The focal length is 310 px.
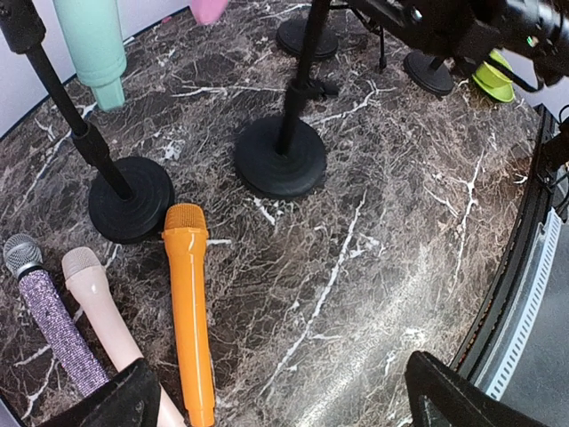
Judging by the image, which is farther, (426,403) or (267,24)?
(267,24)

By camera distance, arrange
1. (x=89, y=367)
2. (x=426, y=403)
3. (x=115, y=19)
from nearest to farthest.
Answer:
(x=426, y=403) < (x=115, y=19) < (x=89, y=367)

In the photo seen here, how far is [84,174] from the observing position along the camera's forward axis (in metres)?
0.34

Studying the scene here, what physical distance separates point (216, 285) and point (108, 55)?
9.91 inches

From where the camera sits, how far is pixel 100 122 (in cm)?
37.0

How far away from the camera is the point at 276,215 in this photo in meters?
0.36

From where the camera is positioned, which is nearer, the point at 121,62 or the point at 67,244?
the point at 121,62

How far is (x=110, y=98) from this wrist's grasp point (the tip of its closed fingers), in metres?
0.18

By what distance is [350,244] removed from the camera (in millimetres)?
361

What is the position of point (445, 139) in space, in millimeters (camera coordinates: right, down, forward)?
(281, -126, 446)

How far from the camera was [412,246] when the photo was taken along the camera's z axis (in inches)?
14.61

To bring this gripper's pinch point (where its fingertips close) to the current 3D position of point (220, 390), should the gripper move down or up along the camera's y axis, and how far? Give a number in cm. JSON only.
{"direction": "down", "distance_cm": 13.3}

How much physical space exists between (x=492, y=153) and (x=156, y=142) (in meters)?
0.56

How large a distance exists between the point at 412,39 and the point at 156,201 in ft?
0.97

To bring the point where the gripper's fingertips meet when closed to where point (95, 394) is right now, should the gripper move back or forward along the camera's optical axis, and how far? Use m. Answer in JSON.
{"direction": "back", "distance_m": 0.029}

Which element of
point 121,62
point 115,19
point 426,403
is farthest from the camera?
point 121,62

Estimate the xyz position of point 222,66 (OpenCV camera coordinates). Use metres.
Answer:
(-0.084, -0.229, 0.429)

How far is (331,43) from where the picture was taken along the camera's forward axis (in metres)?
0.46

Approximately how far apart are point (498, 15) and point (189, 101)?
1.262 ft

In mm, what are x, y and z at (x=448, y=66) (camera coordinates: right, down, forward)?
(357, -309, 516)

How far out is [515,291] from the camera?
37.1 centimetres

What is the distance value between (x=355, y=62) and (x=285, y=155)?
25.5 cm

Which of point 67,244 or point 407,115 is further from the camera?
point 407,115

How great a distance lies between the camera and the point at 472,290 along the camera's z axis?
0.36 meters

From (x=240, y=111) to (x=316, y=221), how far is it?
0.18 meters

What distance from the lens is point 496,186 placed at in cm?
43.2

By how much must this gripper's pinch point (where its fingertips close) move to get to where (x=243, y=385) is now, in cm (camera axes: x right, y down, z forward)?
(-3.9, 12.8, 19.8)
